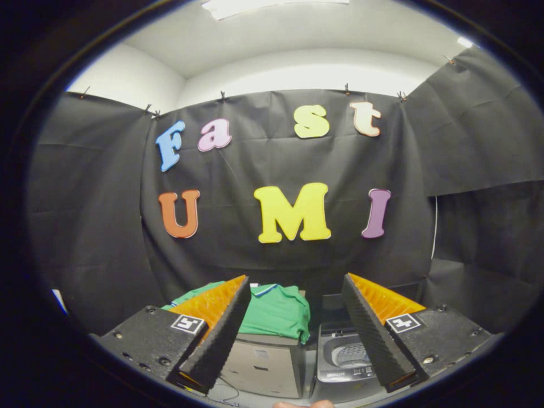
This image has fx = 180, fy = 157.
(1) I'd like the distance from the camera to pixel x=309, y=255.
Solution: 0.852m
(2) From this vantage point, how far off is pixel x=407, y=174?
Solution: 0.758m
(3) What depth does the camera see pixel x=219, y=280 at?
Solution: 0.942m
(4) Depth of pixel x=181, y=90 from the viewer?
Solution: 1.265m
